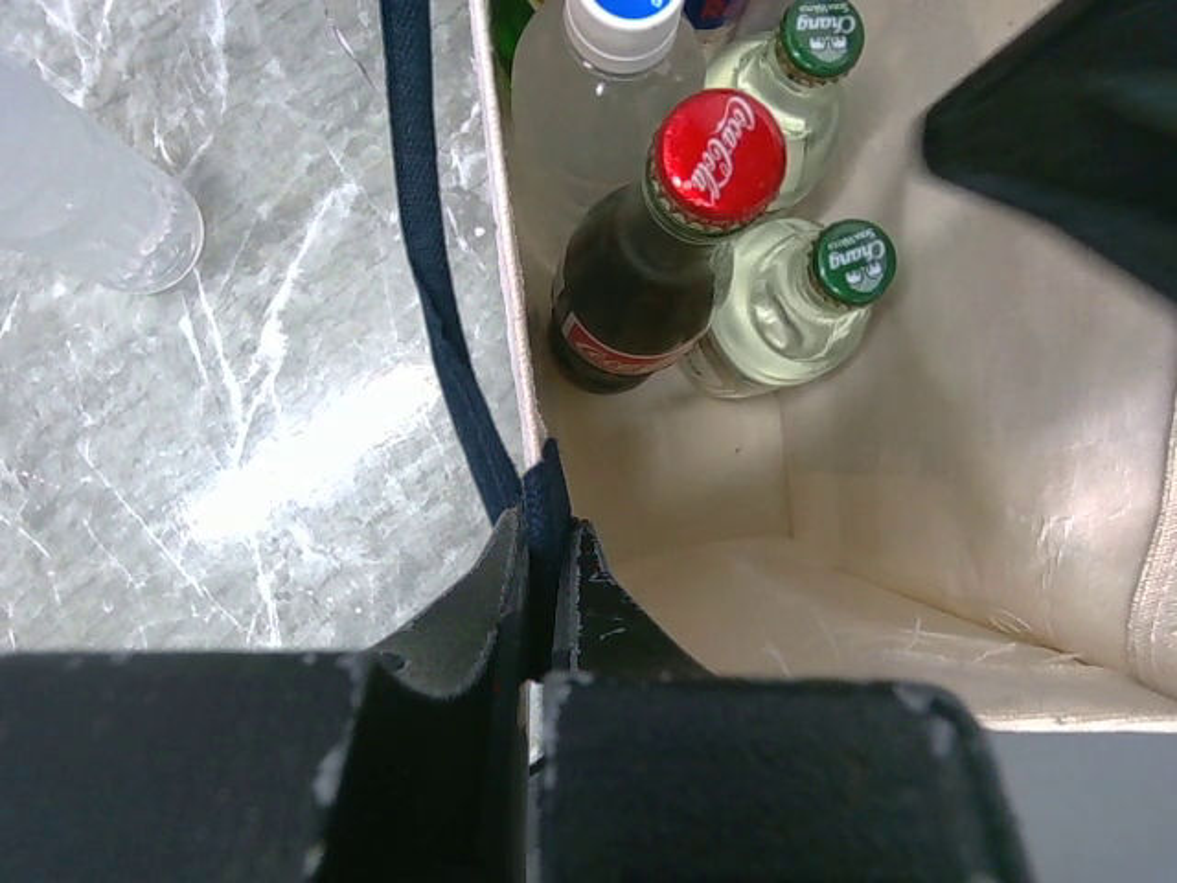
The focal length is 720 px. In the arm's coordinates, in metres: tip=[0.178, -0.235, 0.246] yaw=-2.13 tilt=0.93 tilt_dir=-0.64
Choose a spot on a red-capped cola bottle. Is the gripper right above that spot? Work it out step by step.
Red-capped cola bottle: at (635, 280)
Going straight down, the gripper lands at: (530, 497)
Error right in the image ≈ 0.023 m
Error up in the image ≈ 0.064 m
Image right, in the arm's axes = (cos(yaw), sin(yaw)) = (cos(-2.13), sin(-2.13)) = (-0.531, -0.848)
Image up, in the arm's axes = (-sin(yaw), cos(yaw)) = (0.848, -0.531)
Move = error right × image right + error up × image up = 0.023 × (-0.531, -0.848) + 0.064 × (0.848, -0.531) = (0.042, -0.053) m
Target = tip + move = (0.178, -0.235) + (0.042, -0.053) = (0.220, -0.288) m
Distance to move = √(0.042² + (-0.053)²) = 0.068 m
Lined up (within 0.02 m)? 0.068 ≥ 0.02, so no
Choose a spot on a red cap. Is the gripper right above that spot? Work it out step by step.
Red cap: at (718, 160)
Going straight down, the gripper lands at: (530, 497)
Error right in the image ≈ 0.030 m
Error up in the image ≈ 0.073 m
Image right, in the arm's axes = (cos(yaw), sin(yaw)) = (cos(-2.13), sin(-2.13)) = (-0.531, -0.848)
Image up, in the arm's axes = (-sin(yaw), cos(yaw)) = (0.848, -0.531)
Move = error right × image right + error up × image up = 0.030 × (-0.531, -0.848) + 0.073 × (0.848, -0.531) = (0.046, -0.064) m
Target = tip + move = (0.178, -0.235) + (0.046, -0.064) = (0.224, -0.299) m
Distance to move = √(0.046² + (-0.064)²) = 0.079 m
Lined up (within 0.02 m)? 0.079 ≥ 0.02, so no
